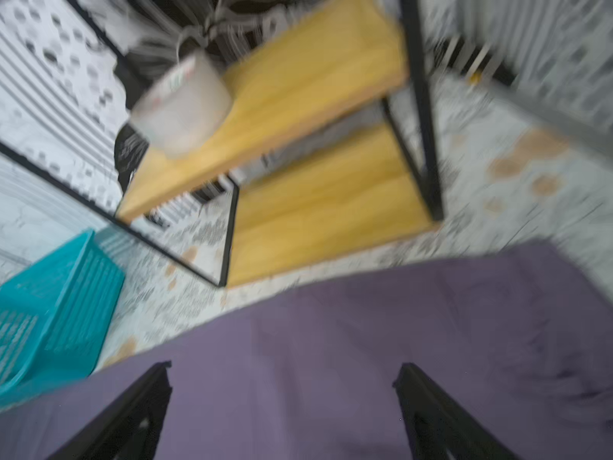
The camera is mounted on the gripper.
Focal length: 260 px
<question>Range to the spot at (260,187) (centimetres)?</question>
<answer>about 44.7 cm</answer>
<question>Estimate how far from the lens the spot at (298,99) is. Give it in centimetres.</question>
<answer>about 20.1 cm</answer>
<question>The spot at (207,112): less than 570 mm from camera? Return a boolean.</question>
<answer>true</answer>
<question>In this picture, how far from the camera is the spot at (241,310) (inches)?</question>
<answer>about 13.4 in</answer>
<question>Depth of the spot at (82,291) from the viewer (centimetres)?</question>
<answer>about 41.1 cm</answer>
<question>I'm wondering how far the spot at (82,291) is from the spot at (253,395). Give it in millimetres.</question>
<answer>about 363 mm</answer>
